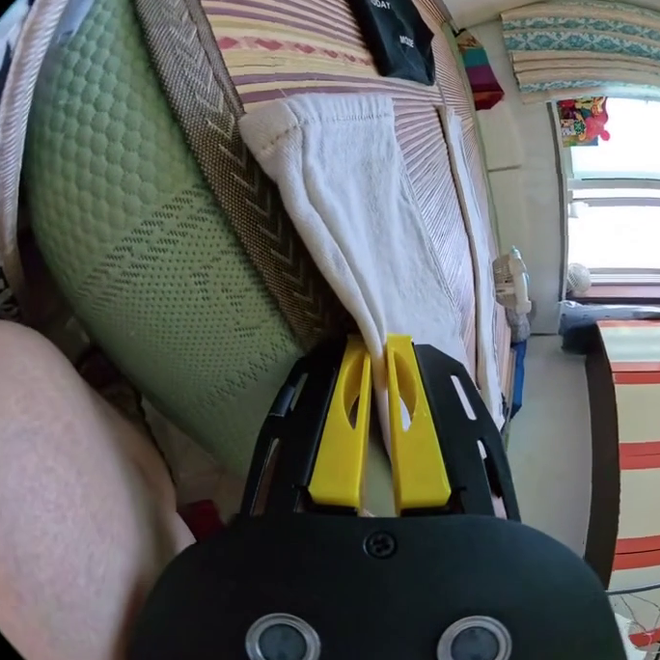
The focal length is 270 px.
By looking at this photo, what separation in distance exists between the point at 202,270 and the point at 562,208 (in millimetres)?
2143

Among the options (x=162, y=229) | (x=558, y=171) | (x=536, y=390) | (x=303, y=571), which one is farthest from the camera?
(x=536, y=390)

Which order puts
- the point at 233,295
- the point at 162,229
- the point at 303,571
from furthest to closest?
the point at 233,295, the point at 162,229, the point at 303,571

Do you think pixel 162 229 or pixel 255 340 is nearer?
pixel 162 229

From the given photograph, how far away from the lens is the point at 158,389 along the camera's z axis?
14.6 cm

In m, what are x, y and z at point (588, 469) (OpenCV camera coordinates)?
(1.700, 0.954, 1.132)

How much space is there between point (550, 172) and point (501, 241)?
2.061ft

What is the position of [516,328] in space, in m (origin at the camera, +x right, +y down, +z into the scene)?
(1.444, -0.019, 1.793)

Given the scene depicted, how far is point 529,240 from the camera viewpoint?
1567 millimetres

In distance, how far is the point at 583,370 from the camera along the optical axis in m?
1.602

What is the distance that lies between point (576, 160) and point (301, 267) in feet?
7.652

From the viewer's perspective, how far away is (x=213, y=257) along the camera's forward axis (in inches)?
4.67

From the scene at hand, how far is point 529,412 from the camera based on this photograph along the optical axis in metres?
1.693

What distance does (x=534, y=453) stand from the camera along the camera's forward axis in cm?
147.5

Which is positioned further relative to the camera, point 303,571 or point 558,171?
point 558,171

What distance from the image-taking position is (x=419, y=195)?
0.301 metres

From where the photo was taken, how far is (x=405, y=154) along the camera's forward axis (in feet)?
0.891

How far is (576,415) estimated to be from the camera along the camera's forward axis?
142.7 cm

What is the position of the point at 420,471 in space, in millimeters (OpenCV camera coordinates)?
(23, 38, 64)

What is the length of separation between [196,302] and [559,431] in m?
2.304

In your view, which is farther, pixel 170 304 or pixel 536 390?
pixel 536 390

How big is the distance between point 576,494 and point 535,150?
7.442 ft

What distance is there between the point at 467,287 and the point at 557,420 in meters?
1.909
